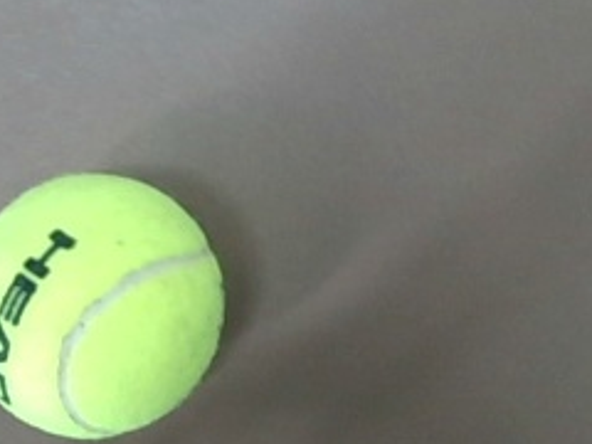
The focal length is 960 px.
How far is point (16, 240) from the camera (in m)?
0.222
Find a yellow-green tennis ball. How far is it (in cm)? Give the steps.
Location: (94, 282)
Opposite edges: (0, 214), (184, 399)
Size in pixels = sqrt((184 - 0)^2 + (399 - 214)^2) = 261 px
Real size ≈ 6.3 cm
Distance = focal length * real size / size in pixels = 960 * 6.3 / 261 = 23.2 cm
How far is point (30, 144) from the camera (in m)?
0.268
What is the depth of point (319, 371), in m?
0.274
